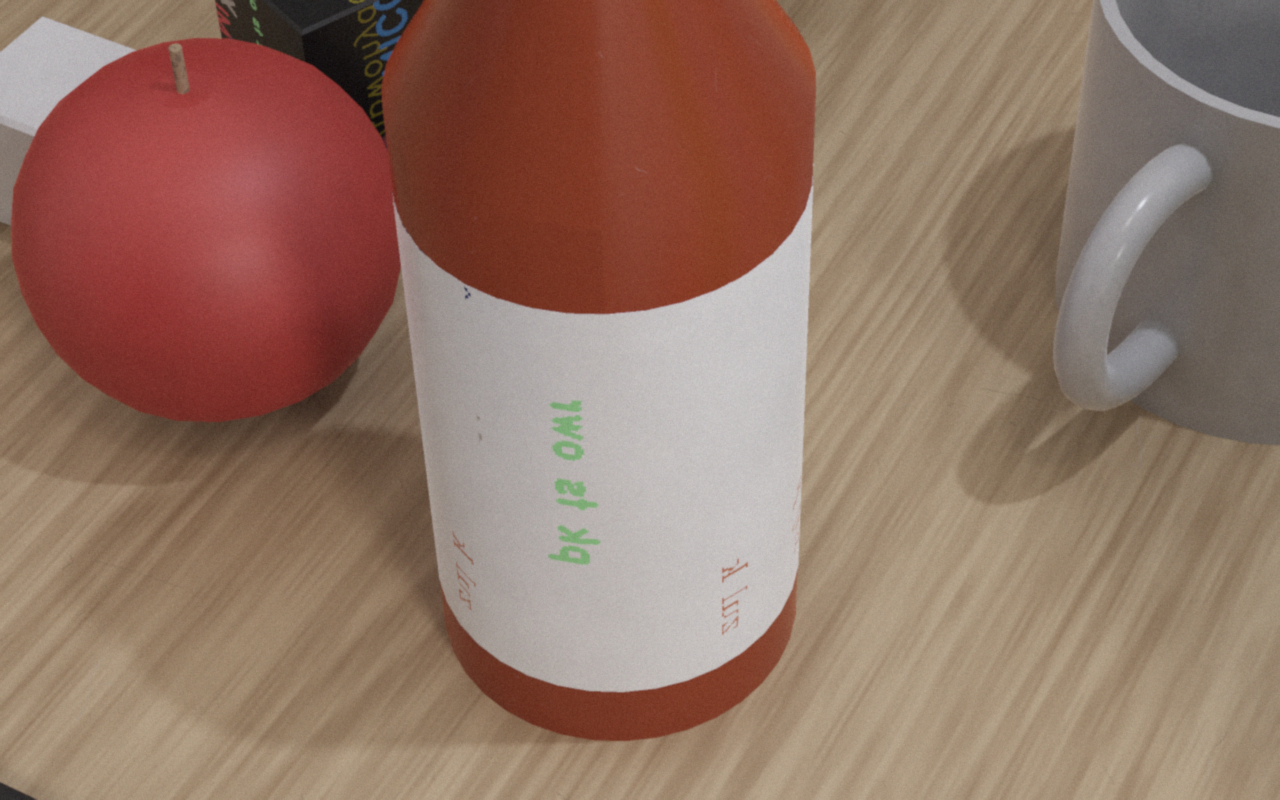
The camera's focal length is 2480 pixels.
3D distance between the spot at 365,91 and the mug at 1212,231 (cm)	19.3
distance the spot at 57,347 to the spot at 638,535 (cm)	14.1
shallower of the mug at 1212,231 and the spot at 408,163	spot at 408,163
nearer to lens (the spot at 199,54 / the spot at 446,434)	spot at 446,434
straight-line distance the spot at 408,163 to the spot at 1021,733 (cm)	16.4
